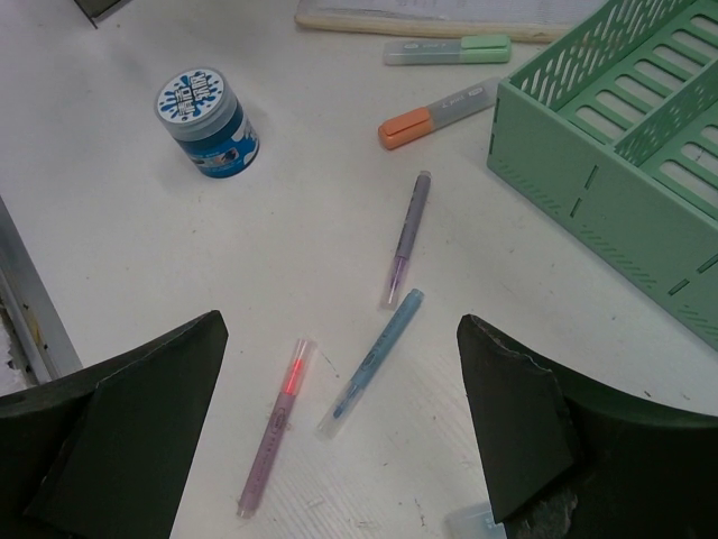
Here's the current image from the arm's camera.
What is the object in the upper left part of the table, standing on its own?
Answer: It is a small blue jar with a pale lid that has a blue splash design.
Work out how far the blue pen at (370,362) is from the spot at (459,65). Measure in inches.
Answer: about 12 in
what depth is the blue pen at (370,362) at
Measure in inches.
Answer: about 12 in
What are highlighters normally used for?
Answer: They are used for marking important text so it stands out.
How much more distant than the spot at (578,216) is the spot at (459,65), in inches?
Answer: about 4 in
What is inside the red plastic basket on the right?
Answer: The basket is green, and looks empty.
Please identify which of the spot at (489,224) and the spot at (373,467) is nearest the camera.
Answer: the spot at (373,467)
